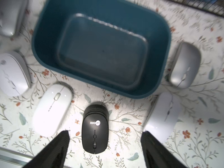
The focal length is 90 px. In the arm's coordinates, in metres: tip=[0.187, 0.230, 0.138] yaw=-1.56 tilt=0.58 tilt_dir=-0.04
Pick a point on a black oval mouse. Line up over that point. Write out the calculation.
Black oval mouse: at (95, 127)
Going straight down, the gripper lands at: (105, 115)
Error right in the image ~ -0.019 m
Error up in the image ~ -0.022 m
Image right, in the arm's axes = (cos(yaw), sin(yaw)) = (cos(-1.56), sin(-1.56)) = (0.011, -1.000)
Image up, in the arm's axes = (-sin(yaw), cos(yaw)) = (1.000, 0.011)
Move = error right * image right + error up * image up = -0.019 * (0.011, -1.000) + (-0.022) * (1.000, 0.011) = (-0.022, 0.019) m
Goal = tip + move = (0.187, 0.230) + (-0.022, 0.019) = (0.165, 0.249) m
Length of the move = sqrt((-0.022)**2 + 0.019**2) = 0.029 m
Already lined up (within 0.02 m)? 0.029 >= 0.02, so no
